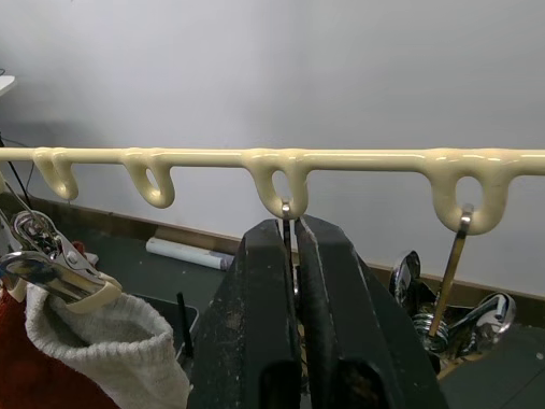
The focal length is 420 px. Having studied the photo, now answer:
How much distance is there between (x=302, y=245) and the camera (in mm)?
90

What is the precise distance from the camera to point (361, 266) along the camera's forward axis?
7.8cm

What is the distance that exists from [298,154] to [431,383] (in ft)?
0.189

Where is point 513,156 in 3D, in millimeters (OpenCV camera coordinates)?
(50, -10, 89)

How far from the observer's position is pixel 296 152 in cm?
10.3

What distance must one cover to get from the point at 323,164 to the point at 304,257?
25 millimetres

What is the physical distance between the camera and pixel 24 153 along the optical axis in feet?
0.442

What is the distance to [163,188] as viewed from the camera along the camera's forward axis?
105 millimetres

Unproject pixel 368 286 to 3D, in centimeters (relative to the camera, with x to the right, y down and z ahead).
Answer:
(1.6, 1.4, 7.3)

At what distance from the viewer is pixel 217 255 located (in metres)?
1.190

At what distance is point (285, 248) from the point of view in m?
0.084

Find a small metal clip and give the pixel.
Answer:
(286, 217)

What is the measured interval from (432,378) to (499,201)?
46 millimetres

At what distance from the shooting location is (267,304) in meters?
0.067
